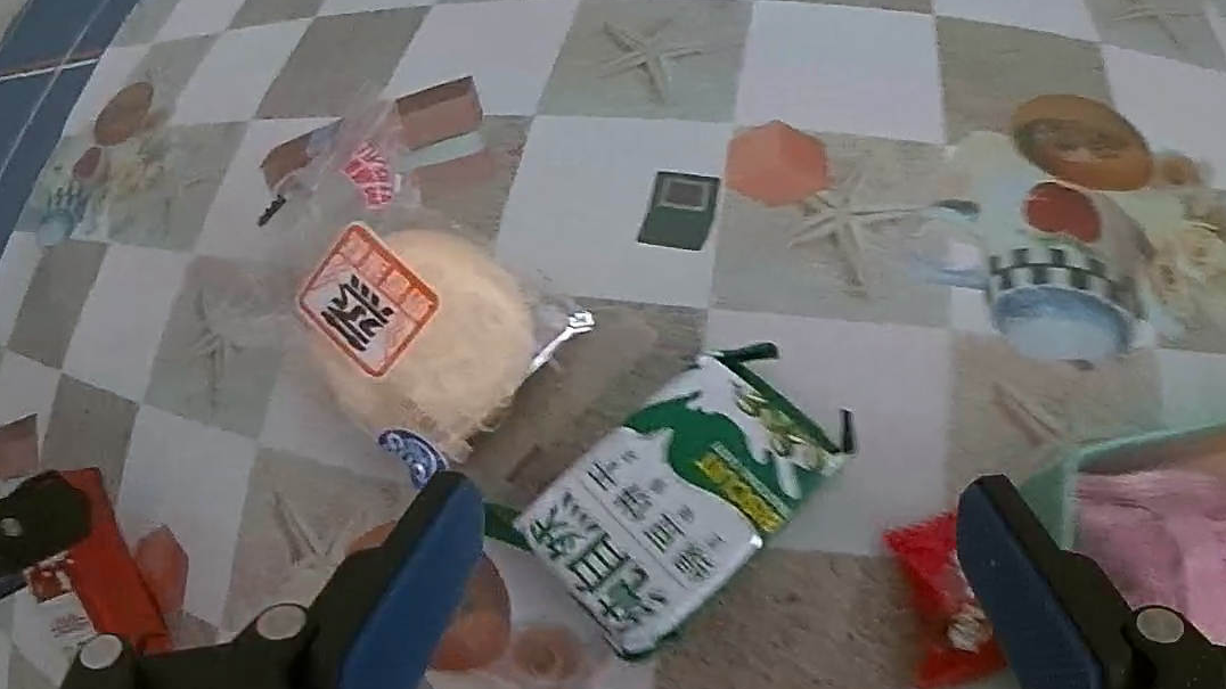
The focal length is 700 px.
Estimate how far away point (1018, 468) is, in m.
0.166
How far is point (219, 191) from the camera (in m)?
0.227
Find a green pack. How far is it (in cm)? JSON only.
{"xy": [689, 509], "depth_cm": 14.4}
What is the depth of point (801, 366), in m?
0.182
